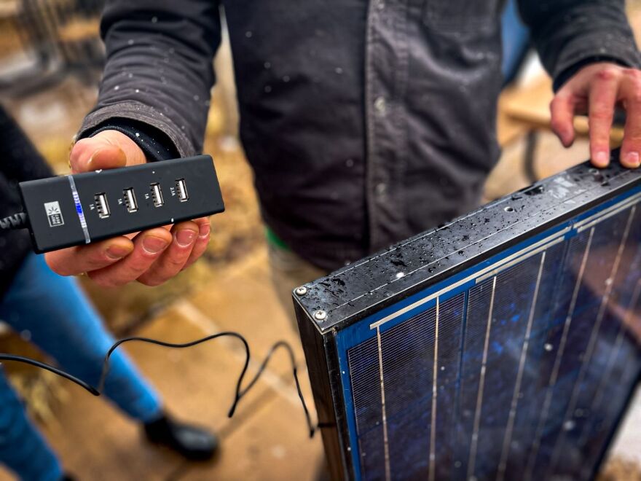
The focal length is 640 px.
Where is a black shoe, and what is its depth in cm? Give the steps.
Pixel: (182, 438)
Edge pixels: (143, 425), (215, 450)
Span in the image = √((215 − 143)² + (450 − 425)²) = 76 px
Real span ≈ 22.0 cm
Distance from the camera = focal length × real span ÷ span in the image = 640 × 22.0 ÷ 76 = 185.3 cm
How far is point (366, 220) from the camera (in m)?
1.181
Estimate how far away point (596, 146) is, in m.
0.921
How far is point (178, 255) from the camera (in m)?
0.760
